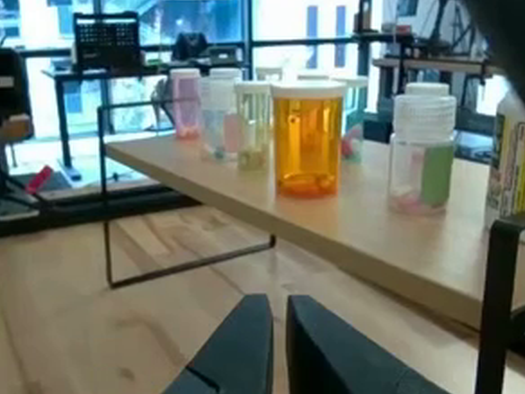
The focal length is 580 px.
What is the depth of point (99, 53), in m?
4.033
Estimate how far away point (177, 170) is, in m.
0.444
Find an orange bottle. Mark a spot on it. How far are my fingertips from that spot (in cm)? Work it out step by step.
Where the fingertips would meet: at (290, 325), depth ≈ 10.9 cm
Orange bottle: at (306, 101), depth ≈ 35.3 cm
Forward = object depth − fingertip depth = 35.3 − 10.9 = 24.4 cm
Right of the fingertips ≈ 3.4 cm
Down from the fingertips ≈ -9.4 cm
Total distance = √(forward² + right² + down²) = √(24.4² + 3.4² + (-9.4)²) = 26.4 cm
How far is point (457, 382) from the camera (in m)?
0.419
